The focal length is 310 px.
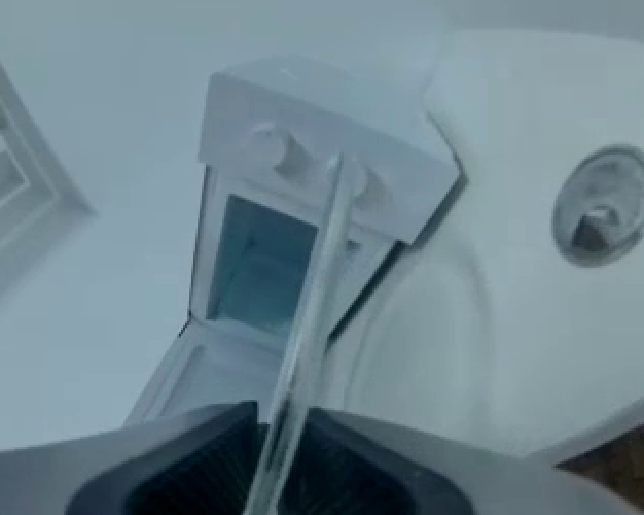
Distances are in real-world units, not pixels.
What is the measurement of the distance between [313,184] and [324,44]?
0.402 metres

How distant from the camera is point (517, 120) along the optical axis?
23.0cm

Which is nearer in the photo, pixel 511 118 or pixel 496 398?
pixel 496 398

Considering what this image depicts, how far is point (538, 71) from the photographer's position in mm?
213

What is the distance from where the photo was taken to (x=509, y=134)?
0.236 meters

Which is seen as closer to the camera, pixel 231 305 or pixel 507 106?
pixel 507 106

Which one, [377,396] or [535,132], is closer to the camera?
[535,132]

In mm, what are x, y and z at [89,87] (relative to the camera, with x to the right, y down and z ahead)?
(-589, -445, 609)

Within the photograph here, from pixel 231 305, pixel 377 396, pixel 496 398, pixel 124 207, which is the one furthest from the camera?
pixel 124 207

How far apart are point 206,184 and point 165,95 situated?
1.496 feet

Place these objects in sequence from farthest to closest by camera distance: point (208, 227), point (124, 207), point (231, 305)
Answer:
point (124, 207) > point (231, 305) > point (208, 227)

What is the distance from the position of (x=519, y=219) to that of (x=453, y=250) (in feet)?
0.261

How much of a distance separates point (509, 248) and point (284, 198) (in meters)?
0.229

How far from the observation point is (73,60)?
0.563m

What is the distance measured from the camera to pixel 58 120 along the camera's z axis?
2.225ft

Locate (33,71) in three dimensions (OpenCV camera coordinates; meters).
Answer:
(-0.800, -0.538, 0.579)

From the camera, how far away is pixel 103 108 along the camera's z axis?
64.6 centimetres

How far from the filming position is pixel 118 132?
2.262ft

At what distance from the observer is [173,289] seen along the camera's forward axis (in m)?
0.833

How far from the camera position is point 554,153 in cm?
17.7

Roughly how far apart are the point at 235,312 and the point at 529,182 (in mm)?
500

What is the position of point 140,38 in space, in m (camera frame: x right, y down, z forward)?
(-0.386, -0.489, 0.528)

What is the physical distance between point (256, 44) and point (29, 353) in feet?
2.869
